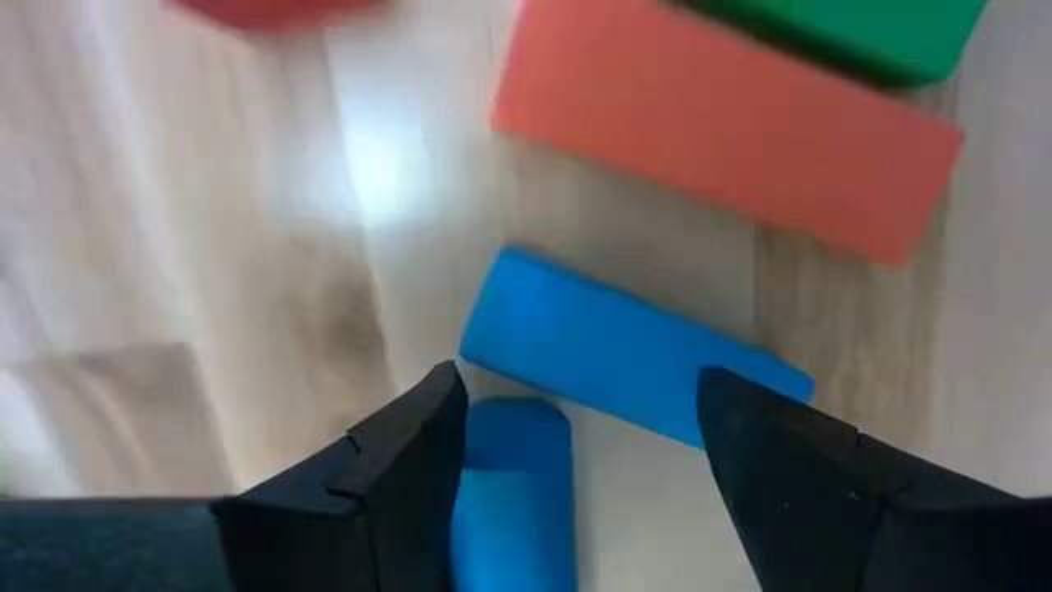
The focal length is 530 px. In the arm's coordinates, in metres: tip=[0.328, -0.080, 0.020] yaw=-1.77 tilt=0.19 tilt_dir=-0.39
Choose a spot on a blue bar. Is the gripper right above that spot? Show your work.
Blue bar: pixel (633, 356)
Spot straight below the gripper: (579, 391)
Gap right in the image ~ 0.011 m
Gap up in the image ~ 0.008 m
Image right, in the arm's axes = (cos(yaw), sin(yaw)) = (cos(-1.77), sin(-1.77)) = (-0.198, -0.980)
Image up, in the arm's axes = (-sin(yaw), cos(yaw)) = (0.980, -0.198)
Move = gap right * image right + gap up * image up = 0.011 * (-0.198, -0.980) + 0.008 * (0.980, -0.198) = (0.006, -0.012) m
Target = tip + move = (0.328, -0.080) + (0.006, -0.012) = (0.334, -0.092) m
Length of the move = sqrt(0.006**2 + (-0.012)**2) = 0.013 m
Lined up (within 0.02 m)? 0.013 < 0.02, so yes
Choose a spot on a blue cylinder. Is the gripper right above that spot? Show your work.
Blue cylinder: pixel (512, 492)
Spot straight below the gripper: (579, 391)
Gap right in the image ~ -0.014 m
Gap up in the image ~ -0.016 m
Image right, in the arm's axes = (cos(yaw), sin(yaw)) = (cos(-1.77), sin(-1.77)) = (-0.198, -0.980)
Image up, in the arm's axes = (-sin(yaw), cos(yaw)) = (0.980, -0.198)
Move = gap right * image right + gap up * image up = -0.014 * (-0.198, -0.980) + (-0.016) * (0.980, -0.198) = (-0.013, 0.017) m
Target = tip + move = (0.328, -0.080) + (-0.013, 0.017) = (0.315, -0.063) m
Length of the move = sqrt((-0.013)**2 + 0.017**2) = 0.021 m
Lined up (within 0.02 m)? 0.021 >= 0.02, so no
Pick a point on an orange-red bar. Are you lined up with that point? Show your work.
Orange-red bar: pixel (722, 122)
Spot straight below the gripper: (579, 391)
Gap right in the image ~ 0.025 m
Gap up in the image ~ 0.054 m
Image right, in the arm's axes = (cos(yaw), sin(yaw)) = (cos(-1.77), sin(-1.77)) = (-0.198, -0.980)
Image up, in the arm's axes = (-sin(yaw), cos(yaw)) = (0.980, -0.198)
Move = gap right * image right + gap up * image up = 0.025 * (-0.198, -0.980) + 0.054 * (0.980, -0.198) = (0.048, -0.035) m
Target = tip + move = (0.328, -0.080) + (0.048, -0.035) = (0.376, -0.115) m
Length of the move = sqrt(0.048**2 + (-0.035)**2) = 0.059 m
Lined up (within 0.02 m)? 0.059 >= 0.02, so no
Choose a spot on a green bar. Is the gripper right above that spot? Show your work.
Green bar: pixel (839, 33)
Spot straight below the gripper: (579, 391)
Gap right in the image ~ 0.046 m
Gap up in the image ~ 0.070 m
Image right, in the arm's axes = (cos(yaw), sin(yaw)) = (cos(-1.77), sin(-1.77)) = (-0.198, -0.980)
Image up, in the arm's axes = (-sin(yaw), cos(yaw)) = (0.980, -0.198)
Move = gap right * image right + gap up * image up = 0.046 * (-0.198, -0.980) + 0.070 * (0.980, -0.198) = (0.059, -0.059) m
Target = tip + move = (0.328, -0.080) + (0.059, -0.059) = (0.387, -0.139) m
Length of the move = sqrt(0.059**2 + (-0.059)**2) = 0.083 m
Lined up (within 0.02 m)? 0.083 >= 0.02, so no
